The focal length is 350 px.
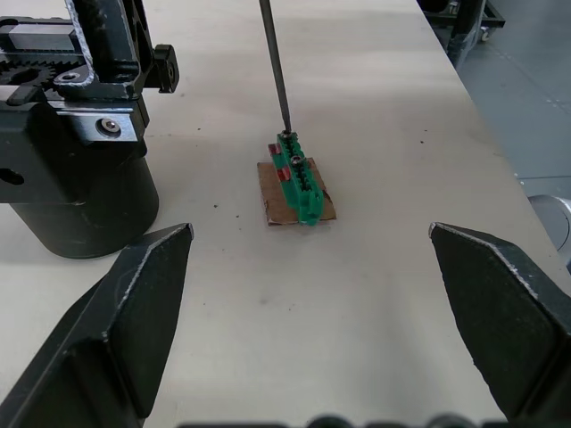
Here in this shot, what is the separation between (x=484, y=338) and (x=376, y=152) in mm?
113

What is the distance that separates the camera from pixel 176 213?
0.486 ft

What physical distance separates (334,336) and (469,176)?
0.338 ft

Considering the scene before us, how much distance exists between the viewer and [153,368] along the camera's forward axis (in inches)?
2.80

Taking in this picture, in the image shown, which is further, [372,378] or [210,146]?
[210,146]

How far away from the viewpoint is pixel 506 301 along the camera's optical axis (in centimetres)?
7.0

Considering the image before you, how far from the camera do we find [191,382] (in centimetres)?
10.4

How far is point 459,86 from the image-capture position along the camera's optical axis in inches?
8.58

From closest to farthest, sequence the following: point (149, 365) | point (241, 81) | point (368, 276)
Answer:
point (149, 365) → point (368, 276) → point (241, 81)

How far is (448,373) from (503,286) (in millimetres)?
48

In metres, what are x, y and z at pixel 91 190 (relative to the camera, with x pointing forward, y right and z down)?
(0.107, -0.059, -0.007)

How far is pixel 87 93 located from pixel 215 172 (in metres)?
0.078

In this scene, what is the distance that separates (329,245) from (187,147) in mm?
89

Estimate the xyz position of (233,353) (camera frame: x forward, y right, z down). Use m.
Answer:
(0.110, -0.016, 0.044)

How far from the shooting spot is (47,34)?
10.5 cm

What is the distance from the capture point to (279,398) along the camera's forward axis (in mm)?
101

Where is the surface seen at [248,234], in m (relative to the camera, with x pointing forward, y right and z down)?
(0.141, -0.014, 0.009)

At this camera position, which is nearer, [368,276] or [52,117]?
[52,117]

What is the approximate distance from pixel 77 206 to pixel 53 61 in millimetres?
44

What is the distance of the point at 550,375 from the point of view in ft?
0.199

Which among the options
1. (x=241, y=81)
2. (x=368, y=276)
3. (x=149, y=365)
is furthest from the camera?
(x=241, y=81)

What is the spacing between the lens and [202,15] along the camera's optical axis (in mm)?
289

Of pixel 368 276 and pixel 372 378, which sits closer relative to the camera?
pixel 372 378
